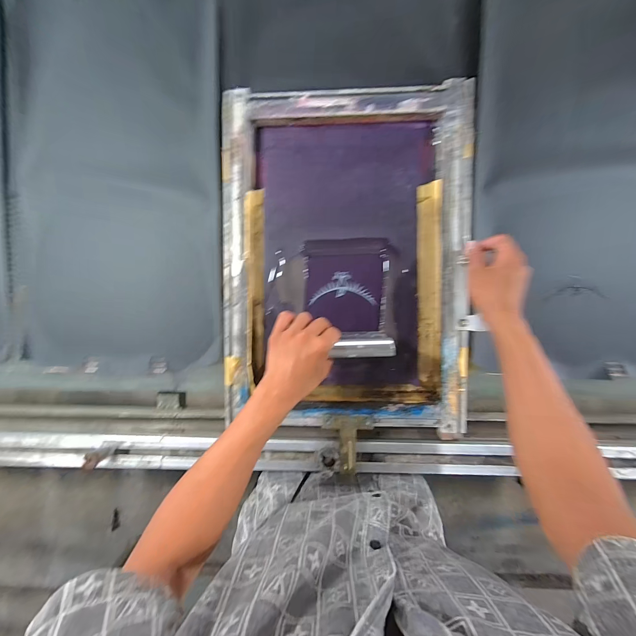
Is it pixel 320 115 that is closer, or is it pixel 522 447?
pixel 522 447

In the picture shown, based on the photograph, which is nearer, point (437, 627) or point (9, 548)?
point (437, 627)

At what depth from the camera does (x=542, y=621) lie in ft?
0.694

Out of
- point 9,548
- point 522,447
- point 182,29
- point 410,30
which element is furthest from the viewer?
point 9,548

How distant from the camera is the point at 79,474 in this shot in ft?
4.672

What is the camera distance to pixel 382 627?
0.187m

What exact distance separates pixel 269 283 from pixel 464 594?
44.7 centimetres

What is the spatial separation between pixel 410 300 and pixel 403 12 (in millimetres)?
434

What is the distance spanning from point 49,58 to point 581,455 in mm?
986

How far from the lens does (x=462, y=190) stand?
0.471m

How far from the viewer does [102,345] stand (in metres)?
0.552

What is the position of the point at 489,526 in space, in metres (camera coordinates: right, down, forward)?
(0.775, 0.941, 1.334)

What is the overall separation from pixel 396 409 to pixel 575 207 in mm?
492

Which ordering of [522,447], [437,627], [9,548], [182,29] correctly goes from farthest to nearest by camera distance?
1. [9,548]
2. [182,29]
3. [522,447]
4. [437,627]

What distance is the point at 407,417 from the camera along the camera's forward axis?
0.485 metres

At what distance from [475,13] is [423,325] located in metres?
0.494

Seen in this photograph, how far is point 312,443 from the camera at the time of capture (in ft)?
1.637

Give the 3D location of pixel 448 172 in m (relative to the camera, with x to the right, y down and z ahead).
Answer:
(0.211, -0.235, 0.477)

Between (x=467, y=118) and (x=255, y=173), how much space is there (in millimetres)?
353

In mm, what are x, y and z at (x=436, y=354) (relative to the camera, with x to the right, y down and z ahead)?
(202, 63, 502)

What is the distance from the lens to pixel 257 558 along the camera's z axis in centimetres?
27.6

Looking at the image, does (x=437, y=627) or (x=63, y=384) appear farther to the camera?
(x=63, y=384)

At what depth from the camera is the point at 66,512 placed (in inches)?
55.81
